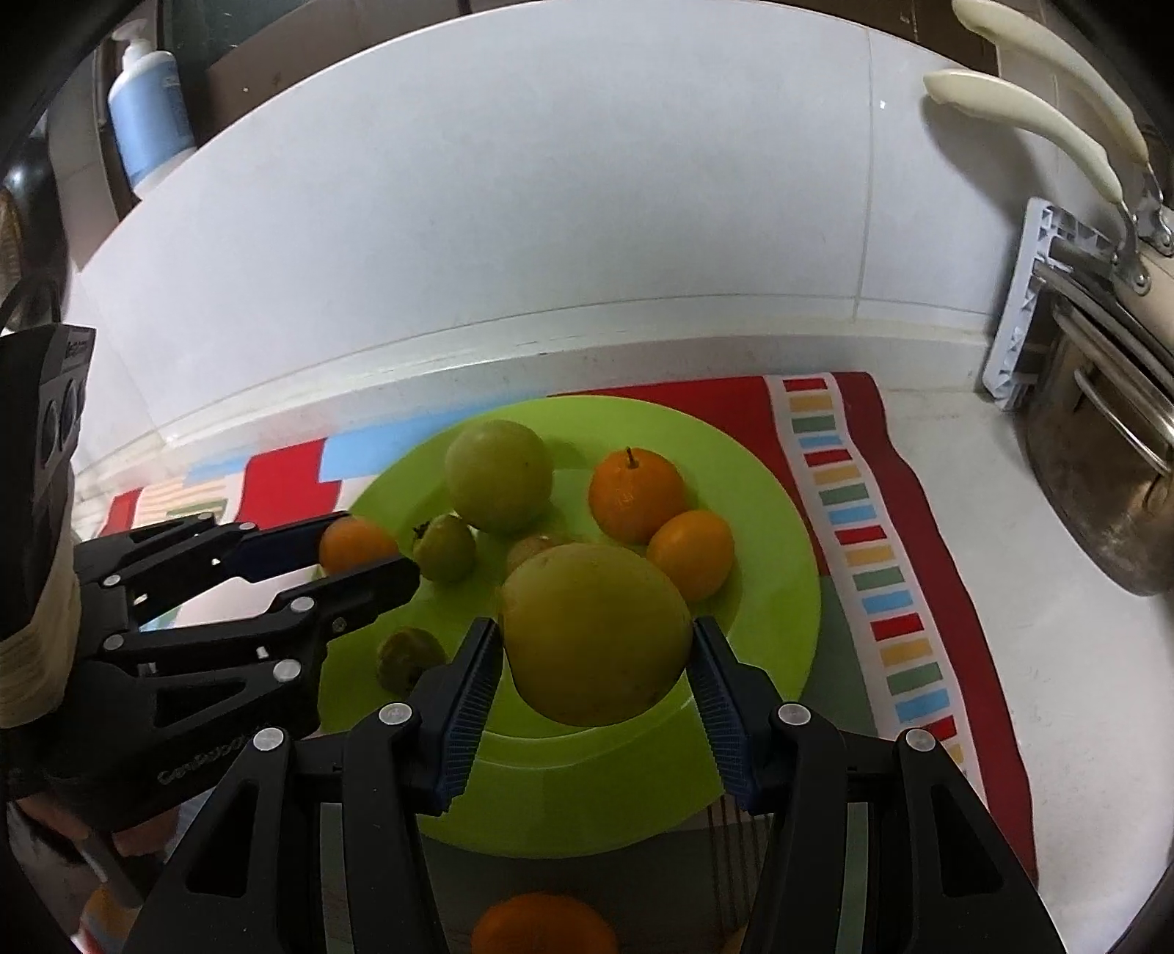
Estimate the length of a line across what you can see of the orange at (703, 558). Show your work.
Actual size ≈ 3.1 cm
Edges: (669, 520), (724, 581)
Size in pixels = √((724 - 669)² + (581 - 520)²) = 82 px
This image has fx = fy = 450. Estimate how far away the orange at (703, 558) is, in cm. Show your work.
Depth = focal length × actual size / size in pixels = 450 × 3.1 / 82 = 17.0 cm
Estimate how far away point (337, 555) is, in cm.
14.2
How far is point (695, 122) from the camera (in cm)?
16.2
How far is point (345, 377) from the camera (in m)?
0.26
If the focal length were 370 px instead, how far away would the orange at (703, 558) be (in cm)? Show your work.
Depth = focal length × actual size / size in pixels = 370 × 3.1 / 82 = 14.0 cm
